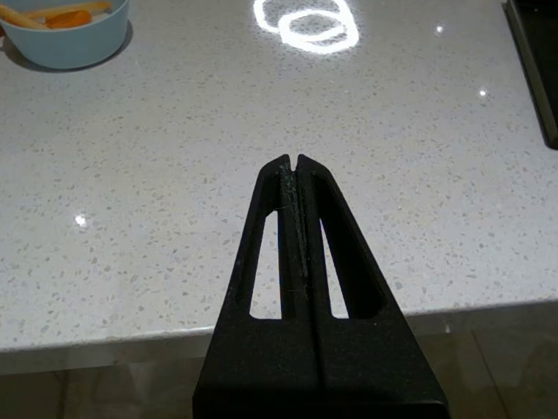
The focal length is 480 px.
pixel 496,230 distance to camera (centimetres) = 31.3
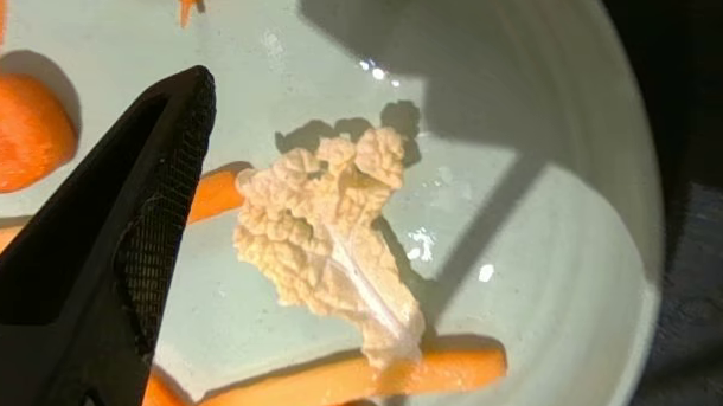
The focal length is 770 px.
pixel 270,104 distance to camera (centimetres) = 17.4
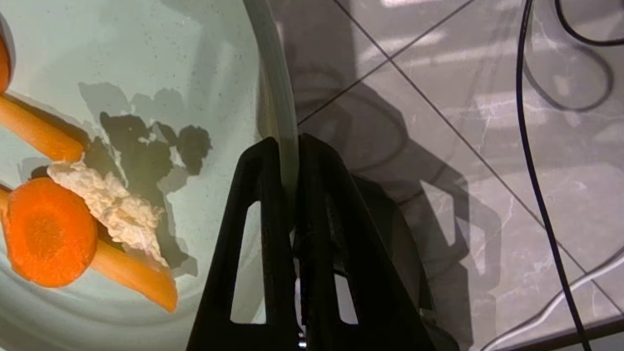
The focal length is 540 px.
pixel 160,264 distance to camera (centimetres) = 16.1
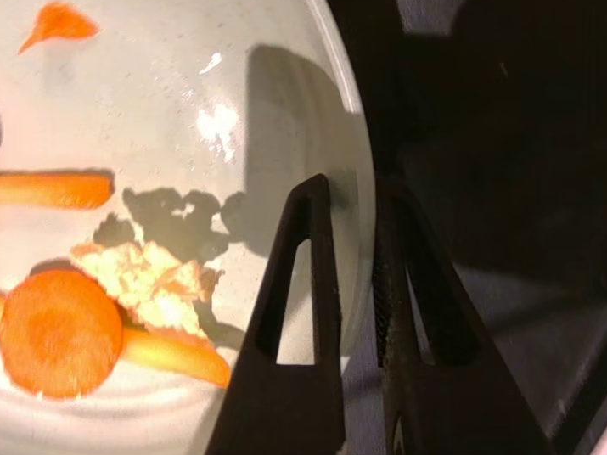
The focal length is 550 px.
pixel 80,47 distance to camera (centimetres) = 15.4
